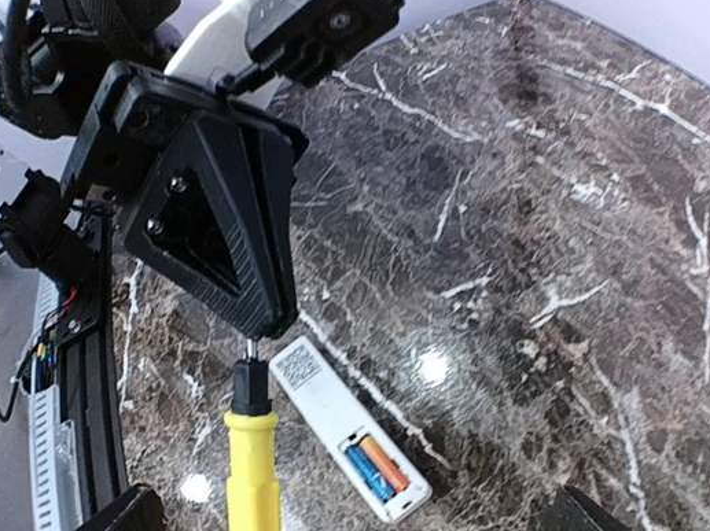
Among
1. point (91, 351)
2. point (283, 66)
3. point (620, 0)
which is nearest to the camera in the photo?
point (283, 66)

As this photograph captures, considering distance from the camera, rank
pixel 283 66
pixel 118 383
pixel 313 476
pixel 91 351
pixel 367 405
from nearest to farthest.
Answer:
pixel 283 66 < pixel 313 476 < pixel 367 405 < pixel 118 383 < pixel 91 351

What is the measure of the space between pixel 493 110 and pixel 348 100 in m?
0.181

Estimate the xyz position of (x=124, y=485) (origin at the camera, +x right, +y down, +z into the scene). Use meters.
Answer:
(-0.192, 0.181, 0.329)

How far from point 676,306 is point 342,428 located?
256 mm

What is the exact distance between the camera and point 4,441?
392 millimetres

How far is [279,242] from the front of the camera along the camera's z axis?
0.160 m

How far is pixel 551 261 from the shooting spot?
34.5 centimetres

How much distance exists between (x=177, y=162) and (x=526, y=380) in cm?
25.3

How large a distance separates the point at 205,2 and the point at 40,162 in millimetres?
327

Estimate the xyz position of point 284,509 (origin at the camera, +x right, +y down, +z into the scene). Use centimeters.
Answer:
(-4.8, 16.6, 28.9)

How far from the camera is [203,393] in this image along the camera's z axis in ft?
1.194

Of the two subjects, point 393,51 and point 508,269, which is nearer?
point 508,269

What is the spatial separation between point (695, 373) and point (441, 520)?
198mm

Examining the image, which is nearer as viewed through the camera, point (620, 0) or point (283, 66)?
point (283, 66)

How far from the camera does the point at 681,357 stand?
26.7 cm

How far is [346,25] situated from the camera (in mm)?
149

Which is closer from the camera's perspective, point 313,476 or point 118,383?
point 313,476

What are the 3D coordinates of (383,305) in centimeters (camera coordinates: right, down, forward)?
(2.2, 3.1, 36.6)

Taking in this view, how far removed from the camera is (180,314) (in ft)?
1.389

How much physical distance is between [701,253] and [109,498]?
0.524 meters

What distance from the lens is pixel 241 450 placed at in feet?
0.489

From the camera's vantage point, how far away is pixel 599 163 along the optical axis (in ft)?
1.272
